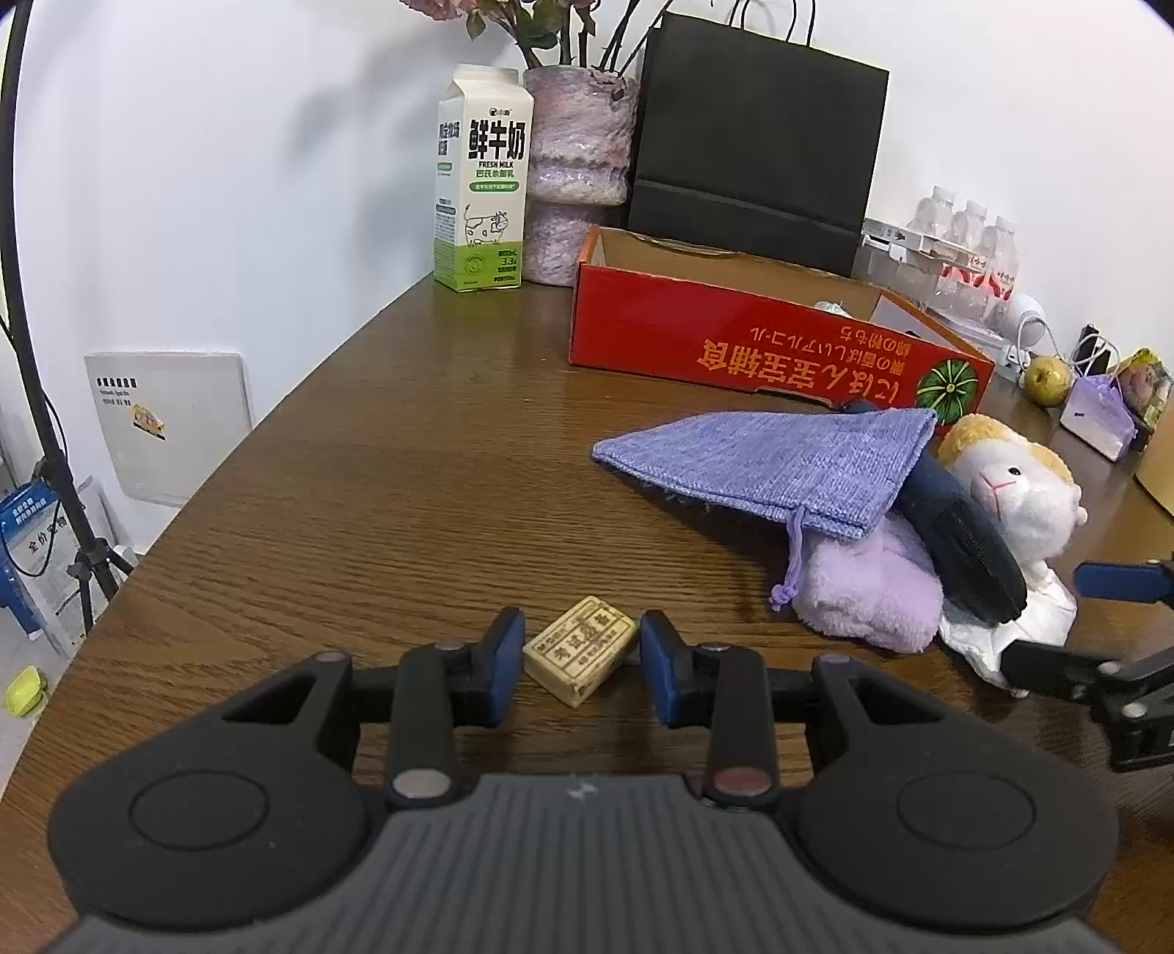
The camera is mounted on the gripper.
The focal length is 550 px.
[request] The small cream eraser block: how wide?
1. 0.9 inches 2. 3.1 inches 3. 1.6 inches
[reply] 1.
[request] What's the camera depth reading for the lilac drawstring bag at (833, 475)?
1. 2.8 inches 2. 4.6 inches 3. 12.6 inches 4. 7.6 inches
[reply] 4.
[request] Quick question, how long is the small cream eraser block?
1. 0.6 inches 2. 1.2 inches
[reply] 2.
